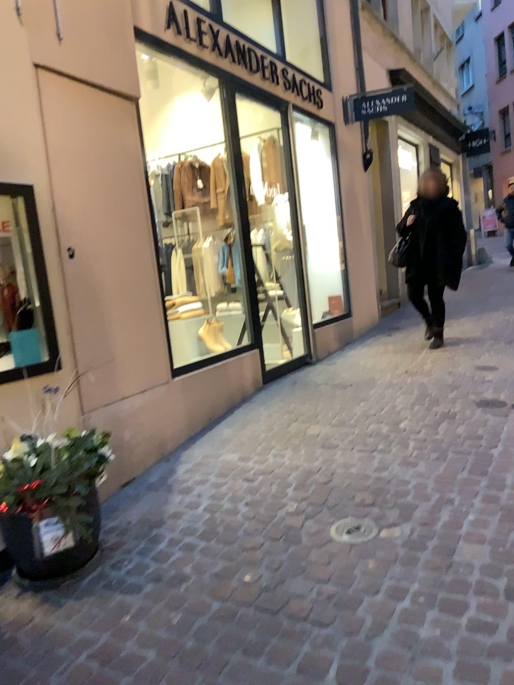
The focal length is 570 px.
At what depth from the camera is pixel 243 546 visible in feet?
7.93

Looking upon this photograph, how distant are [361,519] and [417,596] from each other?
1.88 feet

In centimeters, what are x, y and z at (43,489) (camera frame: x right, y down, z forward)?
(-85, 62, 227)

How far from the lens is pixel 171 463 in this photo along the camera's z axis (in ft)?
11.1

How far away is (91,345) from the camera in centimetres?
305

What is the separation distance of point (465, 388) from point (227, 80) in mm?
2999

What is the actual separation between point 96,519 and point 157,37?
305cm

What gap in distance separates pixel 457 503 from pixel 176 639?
53.4 inches

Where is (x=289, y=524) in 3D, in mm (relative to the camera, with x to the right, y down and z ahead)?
(150, 853, 2545)

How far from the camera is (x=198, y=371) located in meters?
3.94

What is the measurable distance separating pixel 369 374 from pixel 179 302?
1.70m

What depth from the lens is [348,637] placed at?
5.94 feet

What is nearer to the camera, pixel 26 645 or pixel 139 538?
pixel 26 645

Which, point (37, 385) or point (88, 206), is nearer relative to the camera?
point (37, 385)

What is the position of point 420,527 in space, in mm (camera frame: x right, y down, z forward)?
(695, 813, 2391)

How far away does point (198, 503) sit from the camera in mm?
2850

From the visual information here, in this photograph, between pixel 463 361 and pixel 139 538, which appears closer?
pixel 139 538

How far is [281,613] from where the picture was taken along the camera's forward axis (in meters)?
1.96

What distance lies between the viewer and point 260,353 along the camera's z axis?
15.4ft

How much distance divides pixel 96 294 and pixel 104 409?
63cm

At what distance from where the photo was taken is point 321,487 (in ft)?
9.40

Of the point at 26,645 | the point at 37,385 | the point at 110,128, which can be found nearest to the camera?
the point at 26,645

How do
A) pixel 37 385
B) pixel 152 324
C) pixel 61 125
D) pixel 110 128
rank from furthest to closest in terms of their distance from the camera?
pixel 152 324, pixel 110 128, pixel 61 125, pixel 37 385
